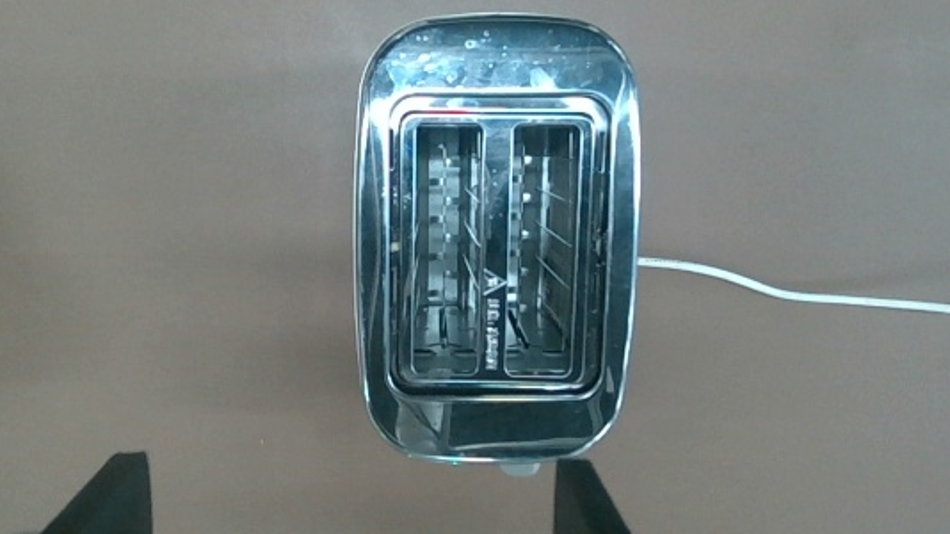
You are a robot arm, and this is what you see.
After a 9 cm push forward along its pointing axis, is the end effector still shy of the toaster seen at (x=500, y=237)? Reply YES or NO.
YES
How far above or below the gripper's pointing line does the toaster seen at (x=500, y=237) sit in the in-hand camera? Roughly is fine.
3 cm up
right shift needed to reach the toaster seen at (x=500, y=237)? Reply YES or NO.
YES
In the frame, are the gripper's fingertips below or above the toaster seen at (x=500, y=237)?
below
